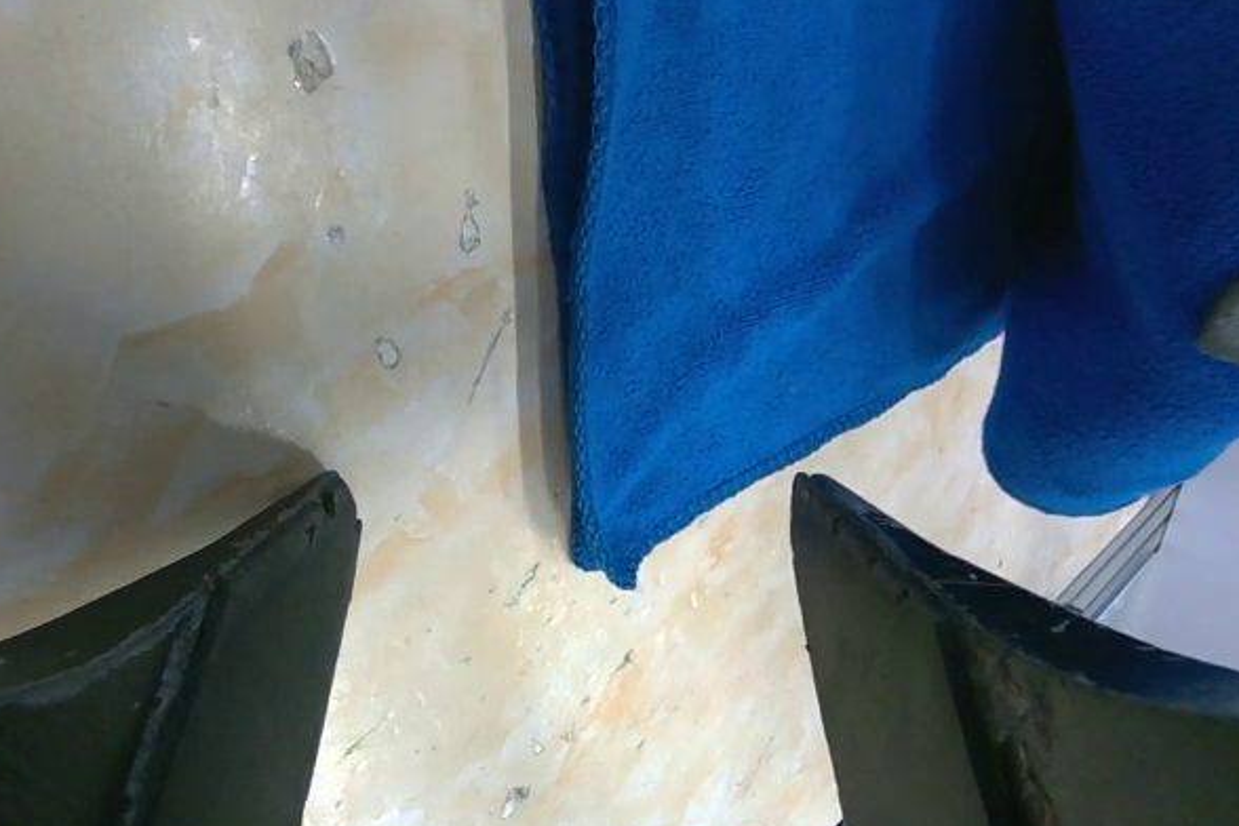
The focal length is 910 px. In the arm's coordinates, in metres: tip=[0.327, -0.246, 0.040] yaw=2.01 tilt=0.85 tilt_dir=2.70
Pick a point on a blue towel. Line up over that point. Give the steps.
Blue towel: pixel (833, 194)
Spot straight below the gripper: (470, 442)
Offset right in the image ~ 0.102 m
Offset up in the image ~ 0.035 m
Image right, in the arm's axes = (cos(yaw), sin(yaw)) = (cos(2.01), sin(2.01)) = (-0.425, 0.905)
Image up, in the arm's axes = (-sin(yaw), cos(yaw)) = (-0.905, -0.425)
Move = offset right * image right + offset up * image up = 0.102 * (-0.425, 0.905) + 0.035 * (-0.905, -0.425) = (-0.075, 0.077) m
New position = tip + move = (0.327, -0.246) + (-0.075, 0.077) = (0.252, -0.169) m
Length of the move = sqrt((-0.075)**2 + 0.077**2) = 0.107 m
Lined up before moving (within 0.02 m)? 0.107 >= 0.02, so no
